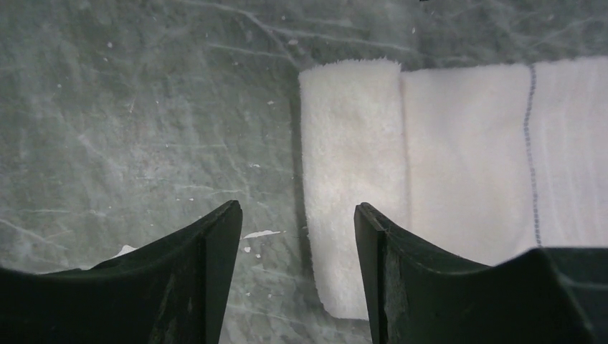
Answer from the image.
From the viewpoint of this photo, pixel [481, 238] is 212 mm away.
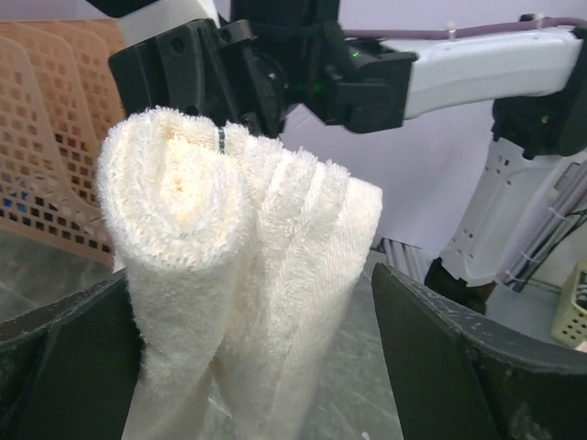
From the viewpoint of this photo, pixel [463, 134] is 758 mm away.
